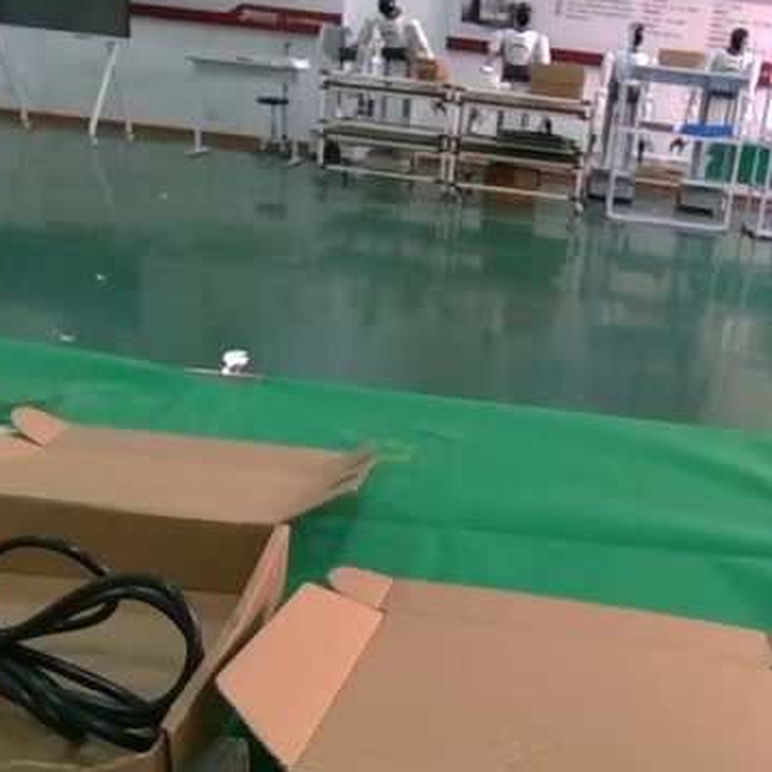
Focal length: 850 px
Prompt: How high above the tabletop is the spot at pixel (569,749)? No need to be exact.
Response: 4 cm.

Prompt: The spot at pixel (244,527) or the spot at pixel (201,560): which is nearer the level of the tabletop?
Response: The spot at pixel (201,560).

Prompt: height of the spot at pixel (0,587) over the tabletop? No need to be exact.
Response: 0 cm.

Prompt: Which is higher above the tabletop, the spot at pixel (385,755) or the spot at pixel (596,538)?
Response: The spot at pixel (385,755).

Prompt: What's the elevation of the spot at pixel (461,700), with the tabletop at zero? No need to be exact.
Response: 3 cm.

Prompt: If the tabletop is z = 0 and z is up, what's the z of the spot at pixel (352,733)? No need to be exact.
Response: 4 cm.

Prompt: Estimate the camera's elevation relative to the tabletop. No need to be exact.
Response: 31 cm.

